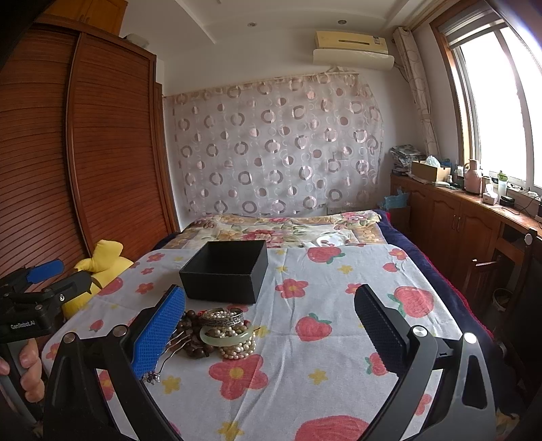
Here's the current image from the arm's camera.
Give the pixel coordinates of a flower-printed bedsheet.
339,305
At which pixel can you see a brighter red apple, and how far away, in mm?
The camera can't see the brighter red apple from here.
